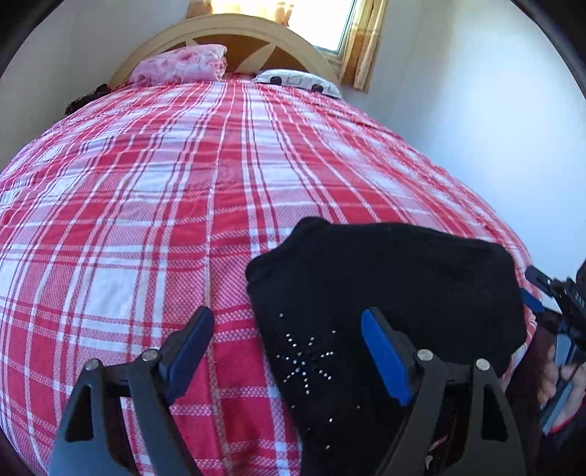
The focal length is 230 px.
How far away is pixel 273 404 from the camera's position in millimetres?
112

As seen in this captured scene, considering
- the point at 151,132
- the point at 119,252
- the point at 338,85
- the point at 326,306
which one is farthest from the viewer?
the point at 338,85

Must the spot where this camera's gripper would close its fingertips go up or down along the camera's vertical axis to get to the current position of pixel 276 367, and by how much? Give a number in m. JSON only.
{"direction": "down", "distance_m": 0.031}

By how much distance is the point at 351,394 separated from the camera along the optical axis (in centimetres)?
9.7

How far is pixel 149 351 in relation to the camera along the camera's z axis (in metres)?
0.068

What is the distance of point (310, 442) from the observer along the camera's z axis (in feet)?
0.288

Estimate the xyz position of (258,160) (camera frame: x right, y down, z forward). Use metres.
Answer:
(-0.041, -0.128, 0.302)

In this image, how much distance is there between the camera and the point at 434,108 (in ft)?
4.295

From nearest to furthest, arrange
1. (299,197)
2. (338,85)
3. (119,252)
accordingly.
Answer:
(119,252), (299,197), (338,85)

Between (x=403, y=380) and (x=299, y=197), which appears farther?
(x=299, y=197)

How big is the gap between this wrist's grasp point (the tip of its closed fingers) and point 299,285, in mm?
17

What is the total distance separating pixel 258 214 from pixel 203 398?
0.528 feet

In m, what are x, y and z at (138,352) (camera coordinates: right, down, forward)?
(-0.096, 0.066, 0.112)

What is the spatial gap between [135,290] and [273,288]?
10.6 centimetres

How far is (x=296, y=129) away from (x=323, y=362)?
0.487m

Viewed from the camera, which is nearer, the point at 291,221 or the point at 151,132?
the point at 291,221

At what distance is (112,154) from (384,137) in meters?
0.831

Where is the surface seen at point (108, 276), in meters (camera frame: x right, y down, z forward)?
(-0.144, 0.021, 0.138)

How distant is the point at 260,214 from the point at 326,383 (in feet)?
0.507

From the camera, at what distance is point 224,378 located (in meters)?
0.120

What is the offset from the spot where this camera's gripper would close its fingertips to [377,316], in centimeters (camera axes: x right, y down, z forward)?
(4.4, -0.3, -3.1)

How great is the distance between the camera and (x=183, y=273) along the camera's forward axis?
16.1 centimetres

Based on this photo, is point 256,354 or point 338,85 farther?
point 338,85

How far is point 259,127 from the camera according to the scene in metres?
0.422

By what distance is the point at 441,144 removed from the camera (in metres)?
1.353

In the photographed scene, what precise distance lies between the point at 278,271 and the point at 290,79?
1.456 metres

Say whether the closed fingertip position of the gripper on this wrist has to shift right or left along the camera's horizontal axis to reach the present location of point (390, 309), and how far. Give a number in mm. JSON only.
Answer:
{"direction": "right", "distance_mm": 64}
